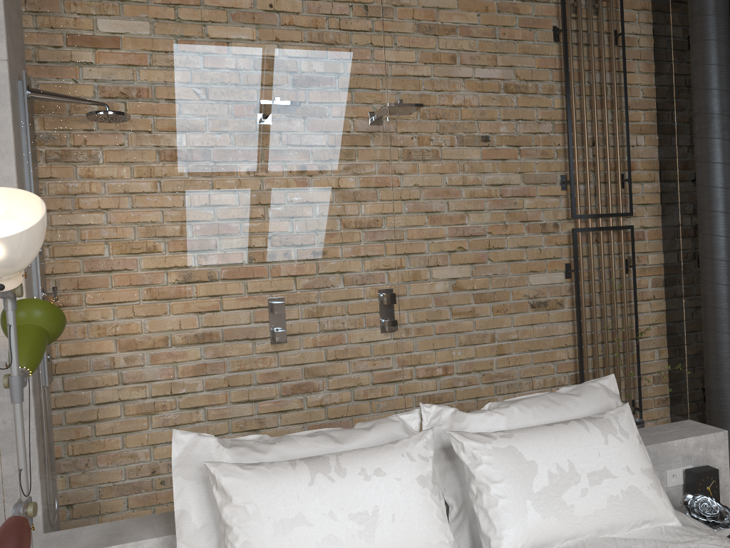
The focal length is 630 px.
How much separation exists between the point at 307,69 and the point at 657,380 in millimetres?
2052

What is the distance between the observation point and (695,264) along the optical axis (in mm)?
3946

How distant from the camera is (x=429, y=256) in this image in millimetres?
2513

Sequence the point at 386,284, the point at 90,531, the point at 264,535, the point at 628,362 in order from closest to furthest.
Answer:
the point at 264,535 → the point at 90,531 → the point at 386,284 → the point at 628,362

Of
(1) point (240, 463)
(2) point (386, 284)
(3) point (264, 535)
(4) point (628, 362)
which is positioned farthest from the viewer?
(4) point (628, 362)

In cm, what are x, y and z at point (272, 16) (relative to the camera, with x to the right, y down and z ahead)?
(-34, -94, 231)

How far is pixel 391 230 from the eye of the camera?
246 cm

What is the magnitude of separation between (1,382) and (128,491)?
55cm

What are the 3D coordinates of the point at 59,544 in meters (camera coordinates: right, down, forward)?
(-0.96, 0.85, 1.99)

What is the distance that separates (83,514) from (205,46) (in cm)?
165

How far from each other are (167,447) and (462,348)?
1178 mm

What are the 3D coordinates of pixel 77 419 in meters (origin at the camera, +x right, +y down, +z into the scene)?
(-0.96, 0.49, 2.11)

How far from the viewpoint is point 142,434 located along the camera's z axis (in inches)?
85.8

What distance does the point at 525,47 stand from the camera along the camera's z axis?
2.64 meters

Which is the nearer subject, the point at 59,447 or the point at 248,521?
the point at 248,521

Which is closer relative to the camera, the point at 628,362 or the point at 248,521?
the point at 248,521

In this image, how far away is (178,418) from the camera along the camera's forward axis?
2.22 m

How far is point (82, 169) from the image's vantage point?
211 centimetres

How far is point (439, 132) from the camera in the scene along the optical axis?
99.3 inches

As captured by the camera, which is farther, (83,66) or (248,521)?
(83,66)

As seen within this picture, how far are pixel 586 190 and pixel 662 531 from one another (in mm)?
1388

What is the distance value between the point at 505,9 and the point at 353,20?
67cm

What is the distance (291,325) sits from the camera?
2.34 metres
